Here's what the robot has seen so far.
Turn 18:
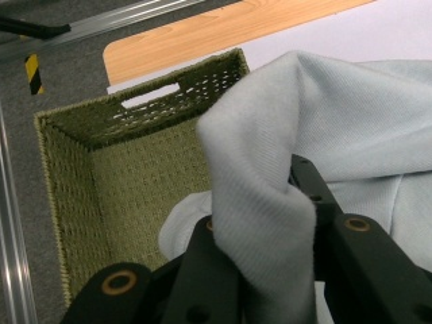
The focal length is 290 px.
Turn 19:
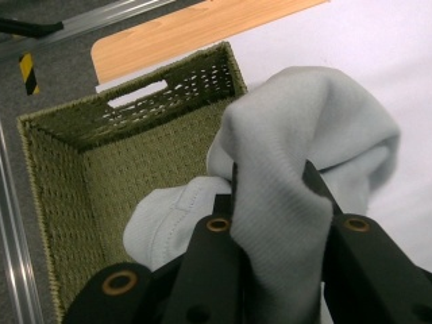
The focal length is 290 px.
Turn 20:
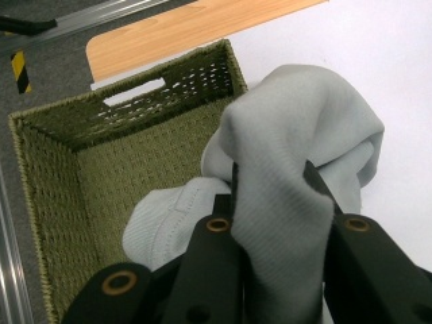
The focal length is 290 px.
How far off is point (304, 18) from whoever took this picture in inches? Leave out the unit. 17.8
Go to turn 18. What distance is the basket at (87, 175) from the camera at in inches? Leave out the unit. 17.0
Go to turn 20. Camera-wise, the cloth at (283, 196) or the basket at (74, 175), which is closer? cloth
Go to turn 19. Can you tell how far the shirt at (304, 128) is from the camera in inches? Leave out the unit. 3.1
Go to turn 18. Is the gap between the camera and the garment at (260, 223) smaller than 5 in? yes
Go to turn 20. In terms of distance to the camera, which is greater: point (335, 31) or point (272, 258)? point (335, 31)
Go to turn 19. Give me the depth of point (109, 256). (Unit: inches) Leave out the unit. 16.3
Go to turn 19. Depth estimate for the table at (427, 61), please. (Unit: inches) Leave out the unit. 16.4
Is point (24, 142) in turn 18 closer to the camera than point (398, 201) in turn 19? no
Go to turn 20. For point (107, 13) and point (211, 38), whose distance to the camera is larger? point (107, 13)
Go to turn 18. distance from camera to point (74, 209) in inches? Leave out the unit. 14.6
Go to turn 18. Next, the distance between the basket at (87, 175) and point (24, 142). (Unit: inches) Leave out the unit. 38.1
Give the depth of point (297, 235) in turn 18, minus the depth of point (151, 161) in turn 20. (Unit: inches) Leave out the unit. -14.3
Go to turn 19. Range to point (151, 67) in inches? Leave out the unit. 19.2
